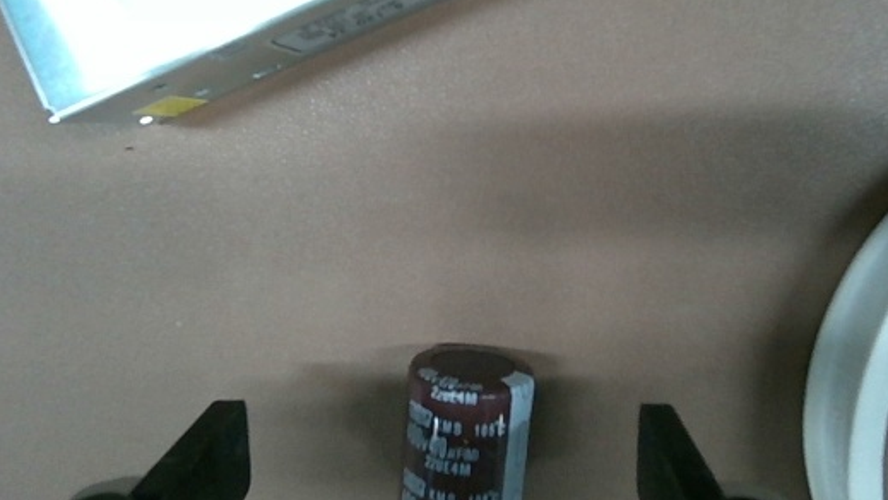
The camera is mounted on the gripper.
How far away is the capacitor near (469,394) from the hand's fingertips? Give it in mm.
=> 27
